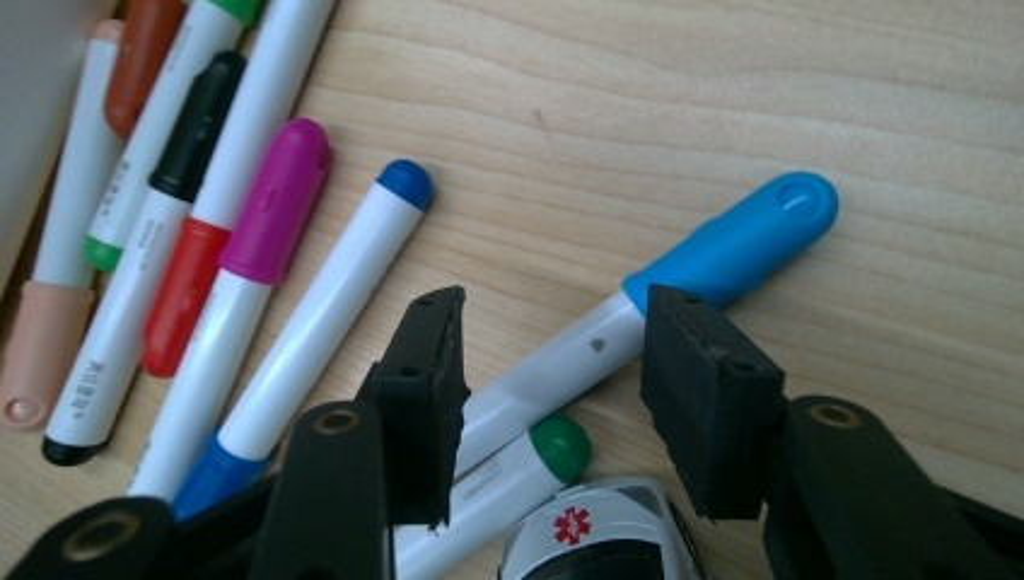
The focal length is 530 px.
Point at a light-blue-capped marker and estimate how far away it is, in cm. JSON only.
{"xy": [233, 462], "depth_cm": 14.3}
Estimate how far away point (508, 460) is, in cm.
11.8
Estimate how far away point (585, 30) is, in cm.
14.0
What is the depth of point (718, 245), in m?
0.106
